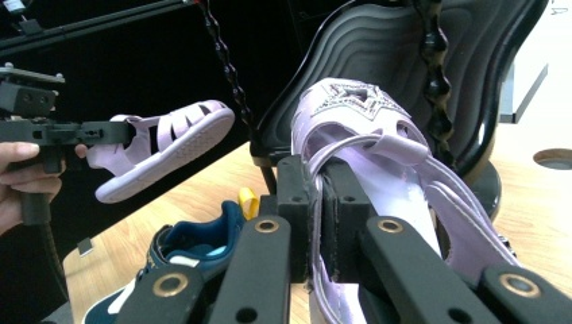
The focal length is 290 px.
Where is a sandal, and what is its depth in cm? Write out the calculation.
Location: (196, 126)
Endpoints: (103, 168), (217, 101)
Span in the image = sqrt((217 - 103)^2 + (168 - 101)^2) = 132 px
Real span ≈ 14.1 cm
Depth = focal length * real span / span in the image = 290 * 14.1 / 132 = 31.0 cm
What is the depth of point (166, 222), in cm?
50.0
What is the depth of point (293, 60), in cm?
153.6
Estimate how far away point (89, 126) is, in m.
0.293
